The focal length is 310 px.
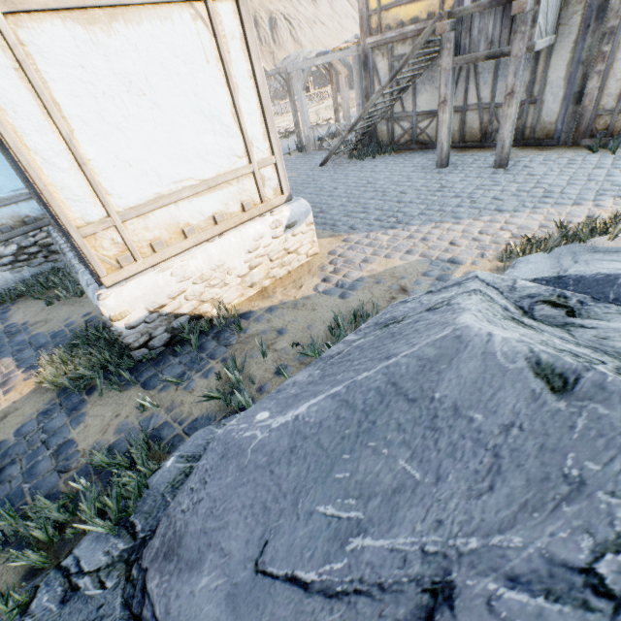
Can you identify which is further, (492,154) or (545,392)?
(492,154)

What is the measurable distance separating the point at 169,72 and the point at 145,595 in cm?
463

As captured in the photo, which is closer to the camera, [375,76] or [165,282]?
[165,282]

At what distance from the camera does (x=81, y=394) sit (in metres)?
3.81

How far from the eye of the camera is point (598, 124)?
23.5ft

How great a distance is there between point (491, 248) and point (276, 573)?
15.8 ft

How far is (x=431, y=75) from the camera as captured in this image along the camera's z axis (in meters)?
8.73

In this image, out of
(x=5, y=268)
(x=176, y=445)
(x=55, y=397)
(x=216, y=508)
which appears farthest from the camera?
(x=5, y=268)

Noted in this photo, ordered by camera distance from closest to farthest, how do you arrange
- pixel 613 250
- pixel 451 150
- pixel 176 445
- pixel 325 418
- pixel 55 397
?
pixel 325 418
pixel 176 445
pixel 613 250
pixel 55 397
pixel 451 150

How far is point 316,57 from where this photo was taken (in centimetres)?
1074

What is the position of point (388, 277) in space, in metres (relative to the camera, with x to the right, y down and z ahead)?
(1.15, -0.49, 4.59)

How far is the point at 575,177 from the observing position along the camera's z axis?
6.13m

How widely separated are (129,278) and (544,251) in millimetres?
5050

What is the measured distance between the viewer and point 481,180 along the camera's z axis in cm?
690

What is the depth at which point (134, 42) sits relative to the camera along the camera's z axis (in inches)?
125

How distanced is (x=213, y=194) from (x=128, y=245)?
4.24 ft

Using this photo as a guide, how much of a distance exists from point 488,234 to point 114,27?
17.7 ft

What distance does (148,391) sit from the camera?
3.63m

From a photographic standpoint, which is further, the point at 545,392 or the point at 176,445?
the point at 176,445

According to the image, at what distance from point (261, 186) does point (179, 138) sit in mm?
1255

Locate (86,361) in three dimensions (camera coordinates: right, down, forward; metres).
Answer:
(-2.93, 0.67, 4.06)

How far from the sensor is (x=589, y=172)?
6.19 metres

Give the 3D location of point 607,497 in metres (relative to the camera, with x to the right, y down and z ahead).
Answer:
(0.97, 0.61, 1.02)
